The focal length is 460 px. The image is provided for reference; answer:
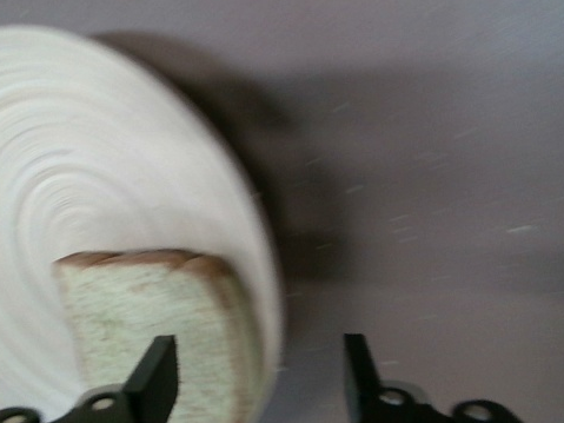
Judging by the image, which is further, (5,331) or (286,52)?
(5,331)

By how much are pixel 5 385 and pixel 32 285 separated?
9.3cm

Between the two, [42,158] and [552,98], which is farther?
[42,158]

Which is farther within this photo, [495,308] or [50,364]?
[50,364]

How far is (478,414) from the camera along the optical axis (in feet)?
0.344

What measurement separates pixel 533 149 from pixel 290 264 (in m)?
0.144

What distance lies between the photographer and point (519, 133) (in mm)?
209

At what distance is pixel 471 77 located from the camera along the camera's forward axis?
20.9 centimetres

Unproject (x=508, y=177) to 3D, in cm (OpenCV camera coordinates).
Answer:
(10.9, -1.7, 21.7)

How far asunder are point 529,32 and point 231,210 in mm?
168

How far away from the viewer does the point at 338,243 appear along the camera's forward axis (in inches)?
10.18

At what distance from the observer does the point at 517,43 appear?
0.650 feet

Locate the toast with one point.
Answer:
(163,329)

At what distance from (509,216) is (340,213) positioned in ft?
0.279

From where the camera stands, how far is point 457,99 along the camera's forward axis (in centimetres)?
21.4

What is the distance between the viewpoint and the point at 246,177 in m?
0.268

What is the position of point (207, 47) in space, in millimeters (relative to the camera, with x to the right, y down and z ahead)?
(-42, -92, 251)

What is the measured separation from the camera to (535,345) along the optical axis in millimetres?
237
